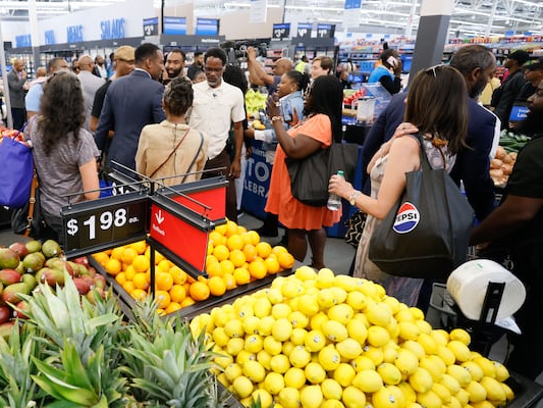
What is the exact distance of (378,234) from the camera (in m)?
1.80

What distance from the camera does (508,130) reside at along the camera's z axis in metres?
4.98

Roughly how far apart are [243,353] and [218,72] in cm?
284

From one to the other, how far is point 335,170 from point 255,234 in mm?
782

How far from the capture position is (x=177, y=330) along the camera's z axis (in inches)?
44.3

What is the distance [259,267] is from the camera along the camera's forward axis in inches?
88.7

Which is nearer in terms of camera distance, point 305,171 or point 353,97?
point 305,171

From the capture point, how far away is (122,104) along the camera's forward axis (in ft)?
10.7

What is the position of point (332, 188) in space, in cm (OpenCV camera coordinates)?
(34, -9, 220)

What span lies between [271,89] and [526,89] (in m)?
3.53

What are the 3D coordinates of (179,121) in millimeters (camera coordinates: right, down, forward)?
(-597, -535, 2651)

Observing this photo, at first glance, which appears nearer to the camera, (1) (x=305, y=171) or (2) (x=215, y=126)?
(1) (x=305, y=171)

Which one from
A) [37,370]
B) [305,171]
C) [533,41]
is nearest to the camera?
[37,370]

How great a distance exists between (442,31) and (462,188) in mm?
1769

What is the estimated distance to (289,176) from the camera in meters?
3.05

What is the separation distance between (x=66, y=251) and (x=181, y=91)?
1.42 meters

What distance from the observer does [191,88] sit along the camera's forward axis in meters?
2.59

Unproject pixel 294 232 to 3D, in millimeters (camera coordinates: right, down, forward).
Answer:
(189, 224, 3226)

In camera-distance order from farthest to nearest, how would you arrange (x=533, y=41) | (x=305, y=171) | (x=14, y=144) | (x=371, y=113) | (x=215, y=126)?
1. (x=533, y=41)
2. (x=371, y=113)
3. (x=215, y=126)
4. (x=305, y=171)
5. (x=14, y=144)

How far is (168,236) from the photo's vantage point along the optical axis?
1555 mm

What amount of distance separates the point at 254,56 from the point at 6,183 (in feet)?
11.8

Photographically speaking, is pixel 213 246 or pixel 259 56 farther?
pixel 259 56

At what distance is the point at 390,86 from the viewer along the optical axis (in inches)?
215
